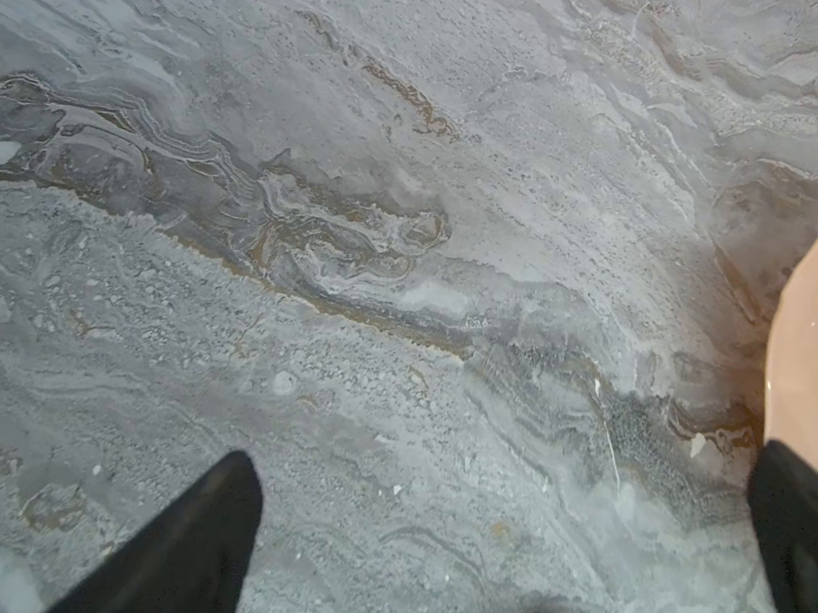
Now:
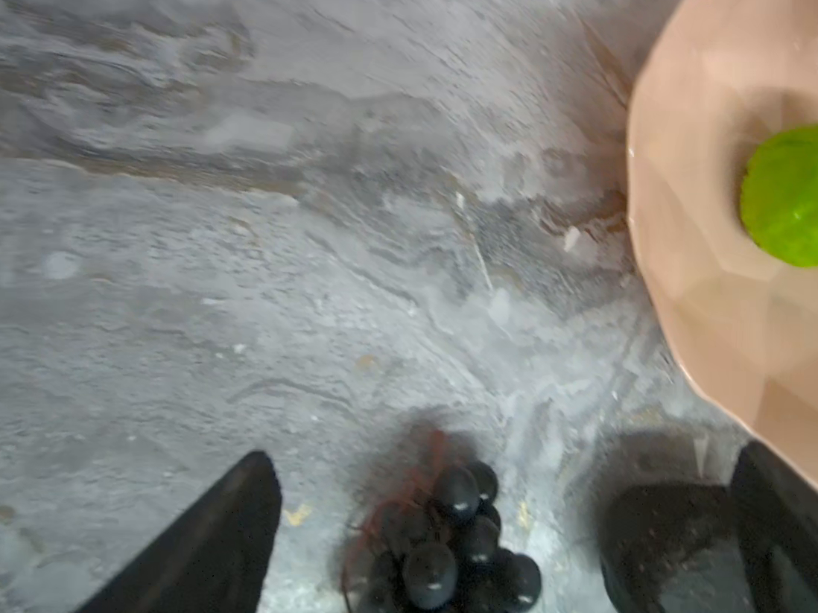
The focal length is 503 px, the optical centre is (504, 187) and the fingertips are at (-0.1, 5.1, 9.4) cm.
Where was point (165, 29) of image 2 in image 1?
[393, 209]
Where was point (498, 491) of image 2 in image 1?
out of view
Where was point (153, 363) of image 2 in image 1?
[329, 486]
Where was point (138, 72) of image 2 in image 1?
[368, 239]
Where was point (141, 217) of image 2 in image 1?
[347, 355]
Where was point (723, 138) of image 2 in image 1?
out of view
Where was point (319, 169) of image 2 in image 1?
[485, 337]
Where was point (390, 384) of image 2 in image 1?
[518, 560]
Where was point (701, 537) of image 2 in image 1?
out of view
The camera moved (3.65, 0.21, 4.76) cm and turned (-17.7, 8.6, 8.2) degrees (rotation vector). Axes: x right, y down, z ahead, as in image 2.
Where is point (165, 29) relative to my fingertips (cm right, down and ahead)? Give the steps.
In image 1: (393, 209)
Lens distortion: small
Corrected for the turn = (393, 209) rotated by (17.7, -8.6, -8.2) degrees = (298, 71)
Shift in x = 298 - 165 = 133 px
Pixels from centre = 298 - 504 = -206 px
Depth = (focal length * move right - pixels from centre * move ahead) / shift = (503 * 3.65 - (-206) * 4.76) / 133 = (1835.95 - (-980.56)) / 133 = 2816.51 / 133 = 21.2 cm
Right of the camera ~ -14.3 cm
Down from the camera ~ -6.3 cm
From the fingertips = (right, down, depth) - fingertips = (-14.3, -6.3, 21.2) - (-0.1, 5.1, 9.4) = (-14.2, -11.4, 11.8) cm
If I closed now, would that point be between the fingertips? no
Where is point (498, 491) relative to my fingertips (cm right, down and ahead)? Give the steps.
In image 1: out of view, so can't triangulate
Estimated depth ~ 22.0 cm
Right of the camera ~ -0.3 cm
Down from the camera ~ 12.4 cm
From the fingertips = (right, down, depth) - fingertips = (-0.3, 12.4, 22.0) - (-0.1, 5.1, 9.4) = (-0.2, 7.3, 12.6) cm
If I closed now, would that point be between the fingertips? no
